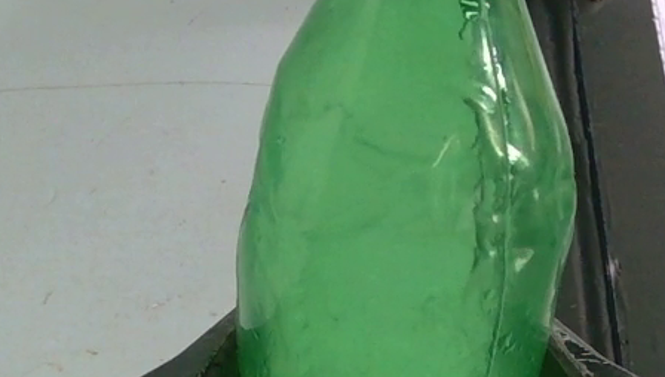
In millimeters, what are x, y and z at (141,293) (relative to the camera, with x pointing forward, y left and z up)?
(346, 99, -56)

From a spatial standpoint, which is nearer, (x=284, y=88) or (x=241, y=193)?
(x=284, y=88)

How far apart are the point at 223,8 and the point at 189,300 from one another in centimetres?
17.8

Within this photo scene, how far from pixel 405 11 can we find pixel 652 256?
0.332m

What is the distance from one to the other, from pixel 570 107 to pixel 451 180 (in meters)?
0.335

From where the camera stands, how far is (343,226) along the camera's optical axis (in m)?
0.090

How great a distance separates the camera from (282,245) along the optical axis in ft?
0.311

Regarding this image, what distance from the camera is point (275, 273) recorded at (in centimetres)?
9.7

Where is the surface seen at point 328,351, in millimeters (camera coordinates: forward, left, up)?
(95, 0, -24)

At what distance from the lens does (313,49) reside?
0.306 feet

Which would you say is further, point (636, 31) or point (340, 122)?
point (636, 31)

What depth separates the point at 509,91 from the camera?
0.297 feet

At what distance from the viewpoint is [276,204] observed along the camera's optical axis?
0.311ft

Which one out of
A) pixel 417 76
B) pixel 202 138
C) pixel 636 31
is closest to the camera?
pixel 417 76

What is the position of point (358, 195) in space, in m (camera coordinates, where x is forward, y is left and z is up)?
(0.089, -0.004, -0.001)

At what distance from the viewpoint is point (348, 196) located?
0.293ft

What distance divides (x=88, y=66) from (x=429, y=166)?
1.124ft

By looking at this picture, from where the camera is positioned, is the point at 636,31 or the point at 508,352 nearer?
the point at 508,352

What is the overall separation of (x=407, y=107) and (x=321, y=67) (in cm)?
1.4

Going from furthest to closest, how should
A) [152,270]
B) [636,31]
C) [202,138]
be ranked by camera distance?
[636,31], [202,138], [152,270]

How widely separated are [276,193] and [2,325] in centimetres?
29.9

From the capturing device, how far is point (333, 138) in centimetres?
8.9

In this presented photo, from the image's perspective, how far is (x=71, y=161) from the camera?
0.369 m
